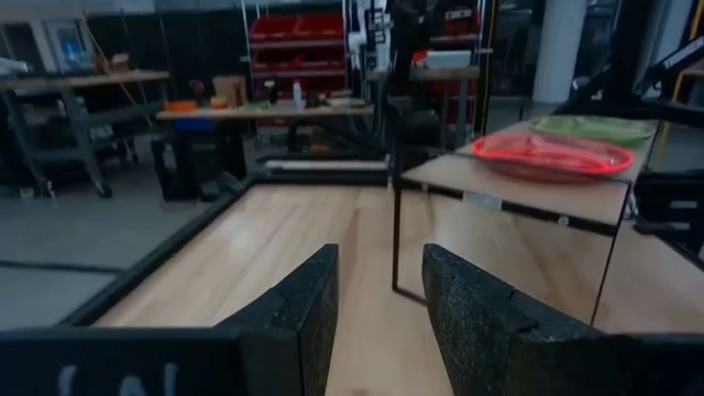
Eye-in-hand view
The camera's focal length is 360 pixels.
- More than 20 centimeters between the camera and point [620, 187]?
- yep
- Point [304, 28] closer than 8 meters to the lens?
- yep
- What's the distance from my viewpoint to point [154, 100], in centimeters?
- around 383.5 centimeters
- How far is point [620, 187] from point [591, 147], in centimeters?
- around 9.4 centimeters
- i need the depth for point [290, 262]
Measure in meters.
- around 0.505 meters
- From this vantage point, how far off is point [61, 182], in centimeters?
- around 340.7 centimeters
